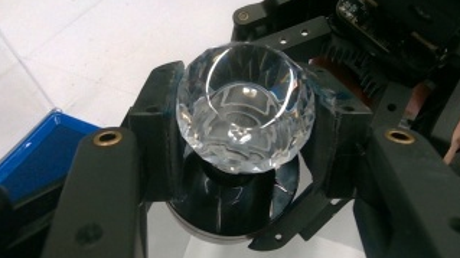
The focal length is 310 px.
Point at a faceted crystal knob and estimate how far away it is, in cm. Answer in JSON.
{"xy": [245, 114], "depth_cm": 8.1}
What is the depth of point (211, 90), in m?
0.082
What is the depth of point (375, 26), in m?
0.134
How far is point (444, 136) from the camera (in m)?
0.115
